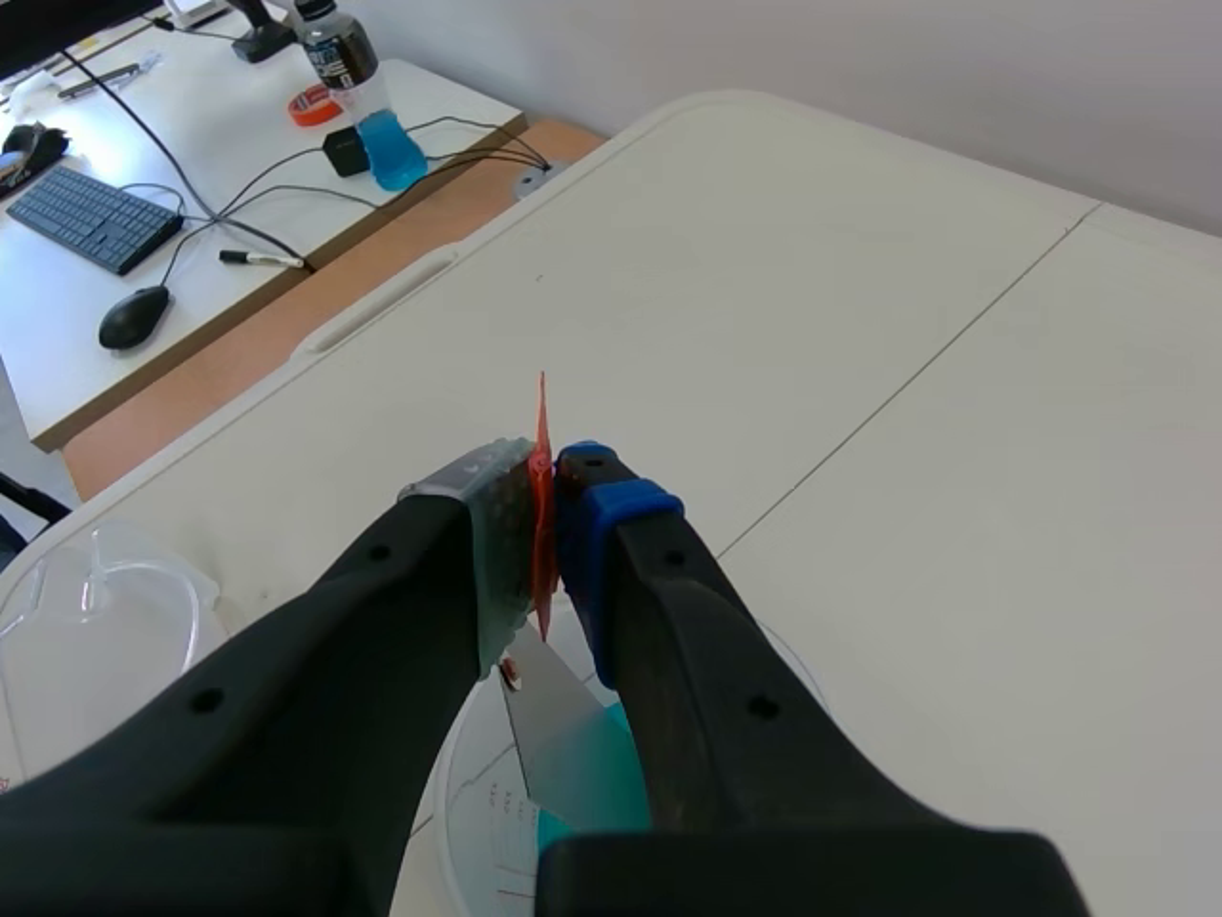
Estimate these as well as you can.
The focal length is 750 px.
Q: One statement says the bottle at (x=337, y=46) is right of the image centre; another says it is left. Which should be accepted, the first or the second?
A: The second
Q: After flipping this image so left swaps with right, is the bottle at (x=337, y=46) on the right or left?
A: Right
